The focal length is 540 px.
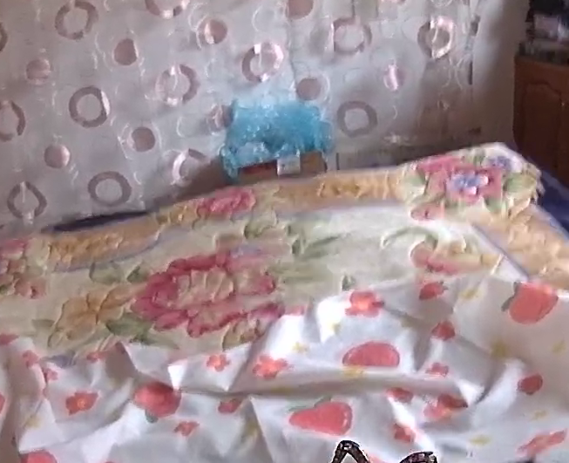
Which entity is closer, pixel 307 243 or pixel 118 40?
pixel 307 243

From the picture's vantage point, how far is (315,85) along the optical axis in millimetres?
1953

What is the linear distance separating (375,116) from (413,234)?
102.8 cm

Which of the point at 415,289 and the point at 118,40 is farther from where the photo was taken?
the point at 118,40

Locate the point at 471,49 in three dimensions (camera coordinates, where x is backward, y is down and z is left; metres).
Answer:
(-1.940, -0.746, -0.689)

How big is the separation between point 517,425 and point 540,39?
1.82m

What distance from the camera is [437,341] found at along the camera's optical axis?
0.72m

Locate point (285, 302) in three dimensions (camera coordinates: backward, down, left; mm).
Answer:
(-900, 118, -1)

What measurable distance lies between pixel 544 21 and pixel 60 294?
1.90 meters

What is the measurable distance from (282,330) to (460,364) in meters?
0.27

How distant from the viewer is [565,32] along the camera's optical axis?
173.8 cm

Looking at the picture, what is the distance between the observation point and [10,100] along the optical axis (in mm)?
1736

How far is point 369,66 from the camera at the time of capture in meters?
1.93

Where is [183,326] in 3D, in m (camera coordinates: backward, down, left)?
(-0.880, 0.153, 0.171)

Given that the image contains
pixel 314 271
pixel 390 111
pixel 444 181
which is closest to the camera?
pixel 314 271

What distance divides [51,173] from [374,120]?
1214 millimetres

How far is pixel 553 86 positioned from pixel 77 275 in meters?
1.70

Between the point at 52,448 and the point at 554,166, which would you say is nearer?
the point at 52,448

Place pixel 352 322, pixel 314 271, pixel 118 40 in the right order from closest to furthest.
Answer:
pixel 352 322
pixel 314 271
pixel 118 40

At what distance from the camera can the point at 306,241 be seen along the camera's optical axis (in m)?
1.09

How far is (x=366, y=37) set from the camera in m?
1.88

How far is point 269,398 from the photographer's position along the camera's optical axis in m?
0.67

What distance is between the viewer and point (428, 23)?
1.86 metres
